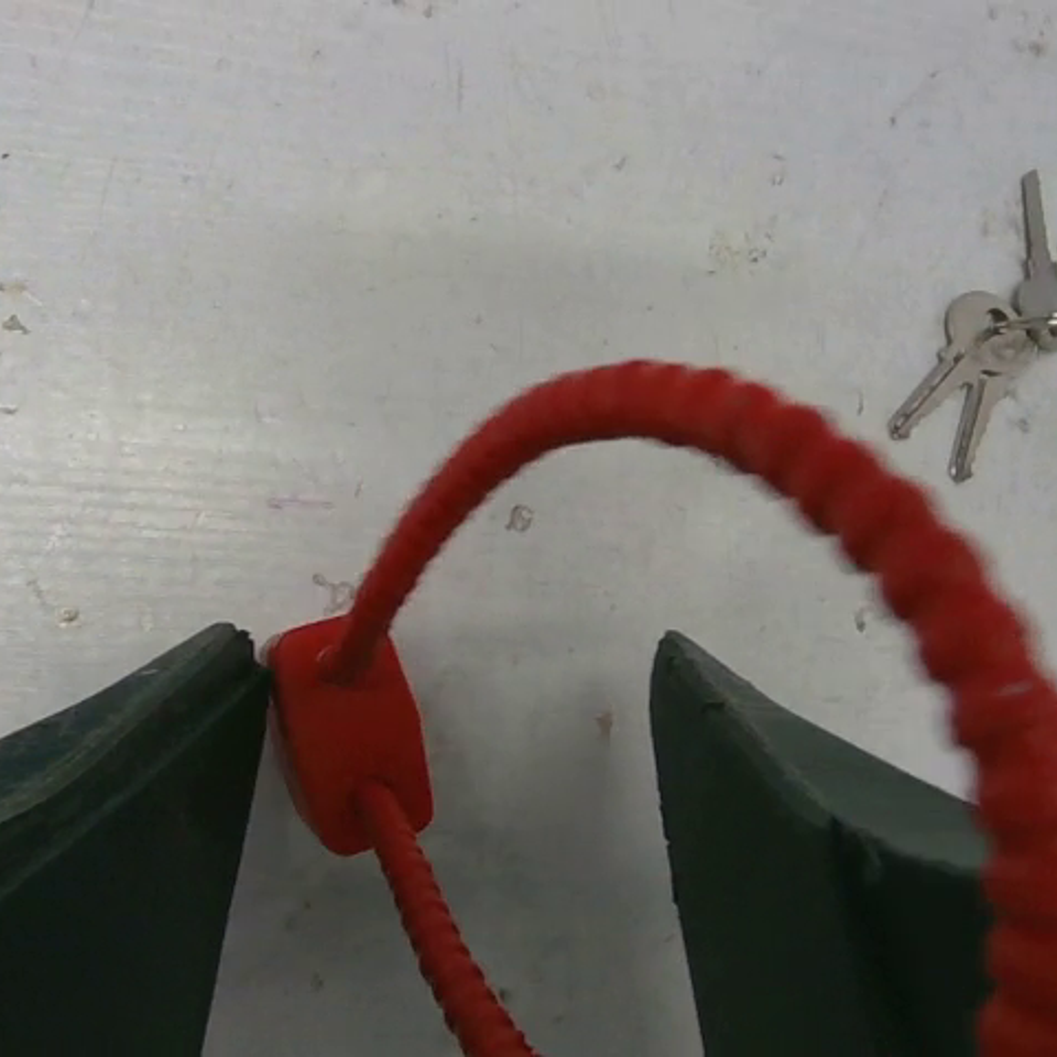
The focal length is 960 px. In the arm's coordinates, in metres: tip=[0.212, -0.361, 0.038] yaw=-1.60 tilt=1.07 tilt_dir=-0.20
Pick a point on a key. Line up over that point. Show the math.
Key: at (976, 313)
Spot straight below the gripper: (448, 648)
Gap right in the image ≈ 0.127 m
Gap up in the image ≈ 0.078 m
Image right, in the arm's axes = (cos(yaw), sin(yaw)) = (cos(-1.60), sin(-1.60)) = (-0.029, -1.000)
Image up, in the arm's axes = (-sin(yaw), cos(yaw)) = (1.000, -0.029)
Move = gap right × image right + gap up × image up = 0.127 × (-0.029, -1.000) + 0.078 × (1.000, -0.029) = (0.074, -0.129) m
New position = tip + move = (0.212, -0.361) + (0.074, -0.129) = (0.286, -0.490) m
Length of the move = √(0.074² + (-0.129)²) = 0.149 m
Already lined up (within 0.02 m)? 0.149 ≥ 0.02, so no
